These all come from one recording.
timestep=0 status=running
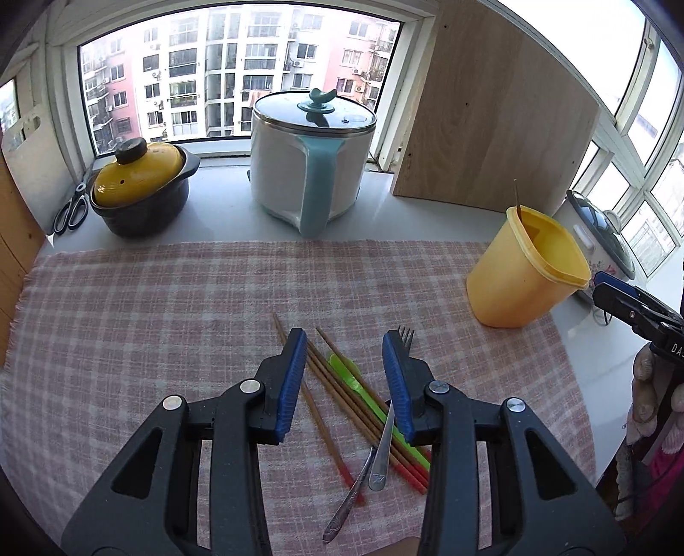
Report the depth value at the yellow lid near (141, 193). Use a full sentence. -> Looking through the camera, the yellow lid near (141, 193) is about 245 millimeters away.
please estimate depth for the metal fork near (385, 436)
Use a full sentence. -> The z-distance from the camera to the metal fork near (385, 436) is 206 millimeters.
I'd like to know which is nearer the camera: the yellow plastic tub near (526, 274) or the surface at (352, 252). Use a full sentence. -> In the comparison between the yellow plastic tub near (526, 274) and the surface at (352, 252), the closer to the camera is the yellow plastic tub near (526, 274).
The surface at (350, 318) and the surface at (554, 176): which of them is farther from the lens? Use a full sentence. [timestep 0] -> Of the surface at (350, 318) and the surface at (554, 176), the one sitting further away is the surface at (554, 176).
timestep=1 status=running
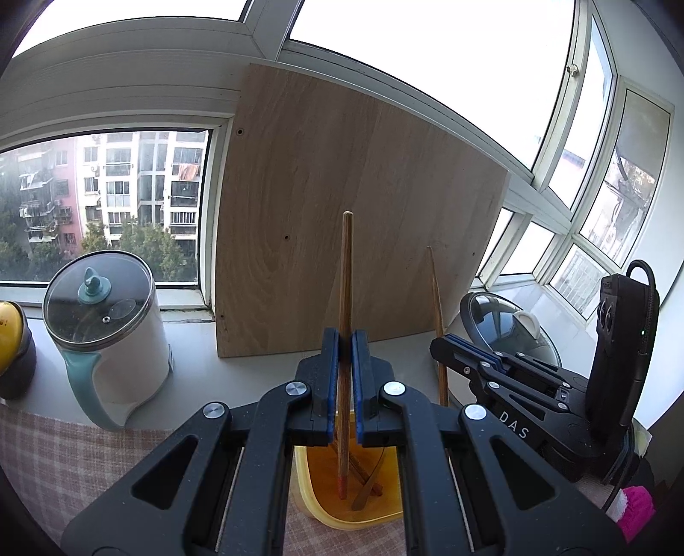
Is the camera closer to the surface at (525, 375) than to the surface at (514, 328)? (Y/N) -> Y.
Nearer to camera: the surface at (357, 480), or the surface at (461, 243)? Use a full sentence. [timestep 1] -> Of the surface at (357, 480) and the surface at (461, 243), the shallower in depth is the surface at (357, 480).
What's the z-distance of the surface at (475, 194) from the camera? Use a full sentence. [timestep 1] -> The depth at the surface at (475, 194) is 449 millimeters.
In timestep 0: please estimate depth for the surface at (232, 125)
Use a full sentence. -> The camera sees the surface at (232, 125) at a depth of 431 millimeters.
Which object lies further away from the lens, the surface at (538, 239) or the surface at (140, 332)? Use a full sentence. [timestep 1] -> Checking the surface at (538, 239) against the surface at (140, 332), the farther from the camera turns out to be the surface at (538, 239).
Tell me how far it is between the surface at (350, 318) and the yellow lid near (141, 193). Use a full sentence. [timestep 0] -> The surface at (350, 318) and the yellow lid near (141, 193) sit about 302 millimeters from each other.
